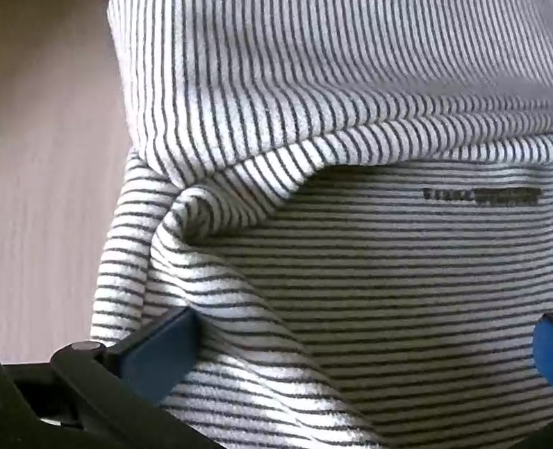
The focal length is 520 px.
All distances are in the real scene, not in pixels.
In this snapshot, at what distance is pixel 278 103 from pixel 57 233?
93mm

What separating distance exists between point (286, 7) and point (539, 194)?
5.27 inches

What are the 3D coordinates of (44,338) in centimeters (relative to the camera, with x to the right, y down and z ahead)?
(-7.7, 3.7, 15.5)

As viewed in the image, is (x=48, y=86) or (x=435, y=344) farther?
(x=48, y=86)

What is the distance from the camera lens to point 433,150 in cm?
18.3

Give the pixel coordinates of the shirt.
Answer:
(364, 162)

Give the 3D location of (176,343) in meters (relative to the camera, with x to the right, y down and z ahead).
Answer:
(-0.025, 0.029, 0.124)

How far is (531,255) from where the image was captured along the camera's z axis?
0.18 metres

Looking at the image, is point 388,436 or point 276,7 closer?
point 388,436

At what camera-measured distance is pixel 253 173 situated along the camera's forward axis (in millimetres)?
168

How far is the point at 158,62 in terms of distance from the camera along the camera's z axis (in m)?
0.18

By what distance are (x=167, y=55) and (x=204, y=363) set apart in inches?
4.28

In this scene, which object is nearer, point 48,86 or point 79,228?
point 79,228

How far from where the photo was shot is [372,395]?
148 millimetres

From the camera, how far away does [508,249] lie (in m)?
0.19

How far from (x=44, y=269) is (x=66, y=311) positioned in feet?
0.06

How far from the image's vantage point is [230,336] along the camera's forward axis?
0.452 ft

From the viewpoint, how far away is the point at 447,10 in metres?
0.21
